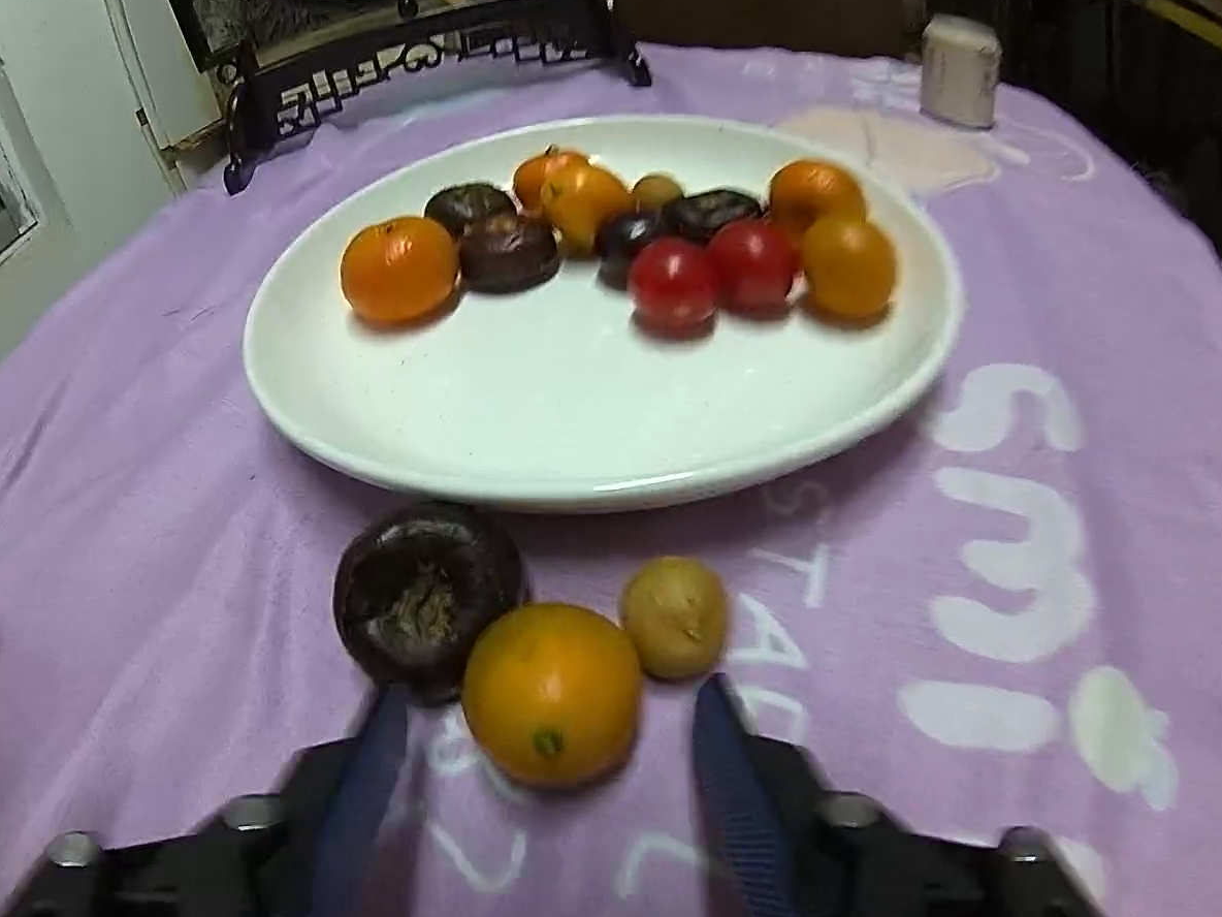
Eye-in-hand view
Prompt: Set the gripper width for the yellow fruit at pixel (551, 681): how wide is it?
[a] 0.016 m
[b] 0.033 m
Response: b

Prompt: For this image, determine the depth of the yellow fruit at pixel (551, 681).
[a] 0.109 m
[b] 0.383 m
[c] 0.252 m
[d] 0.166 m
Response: a

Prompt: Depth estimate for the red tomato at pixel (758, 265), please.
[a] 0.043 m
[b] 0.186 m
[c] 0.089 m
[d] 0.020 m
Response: b

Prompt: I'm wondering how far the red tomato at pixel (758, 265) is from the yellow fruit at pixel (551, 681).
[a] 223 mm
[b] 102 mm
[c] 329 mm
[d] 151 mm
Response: d

